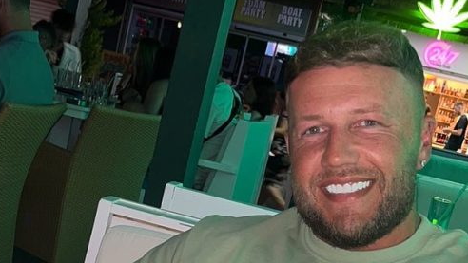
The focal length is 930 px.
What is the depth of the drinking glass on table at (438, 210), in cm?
284.4
